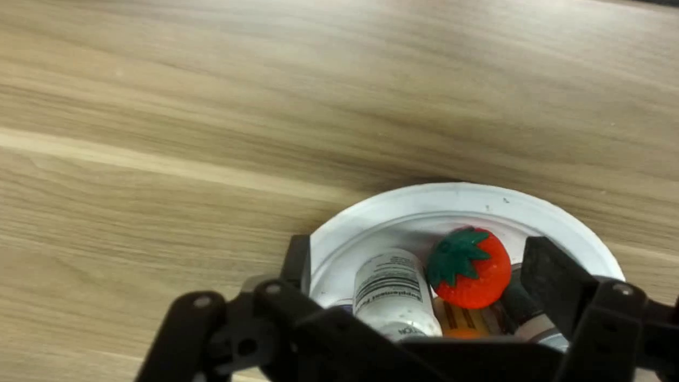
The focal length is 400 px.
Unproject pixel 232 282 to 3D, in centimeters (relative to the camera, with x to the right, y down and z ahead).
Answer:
(-7.3, 6.2, 26.9)

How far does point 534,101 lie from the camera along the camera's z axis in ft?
0.693

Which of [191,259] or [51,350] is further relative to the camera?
[51,350]

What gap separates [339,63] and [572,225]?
152 mm

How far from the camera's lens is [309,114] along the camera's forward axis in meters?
0.224

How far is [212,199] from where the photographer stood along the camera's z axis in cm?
24.8

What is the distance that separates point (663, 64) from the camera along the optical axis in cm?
20.0

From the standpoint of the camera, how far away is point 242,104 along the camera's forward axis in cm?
22.5

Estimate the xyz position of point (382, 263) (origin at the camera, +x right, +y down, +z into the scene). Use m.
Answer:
(0.025, 0.042, 0.230)

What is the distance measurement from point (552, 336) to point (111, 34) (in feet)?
0.911

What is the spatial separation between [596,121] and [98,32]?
0.273m

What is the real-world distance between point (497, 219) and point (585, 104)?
7.6cm

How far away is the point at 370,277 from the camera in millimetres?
223

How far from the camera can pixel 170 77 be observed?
223 mm

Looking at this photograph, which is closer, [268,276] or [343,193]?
[343,193]

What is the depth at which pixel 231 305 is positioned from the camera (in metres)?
0.114

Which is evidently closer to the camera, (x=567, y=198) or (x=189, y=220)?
(x=567, y=198)

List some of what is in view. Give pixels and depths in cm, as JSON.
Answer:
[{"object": "plate", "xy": [460, 199], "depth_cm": 21.2}]
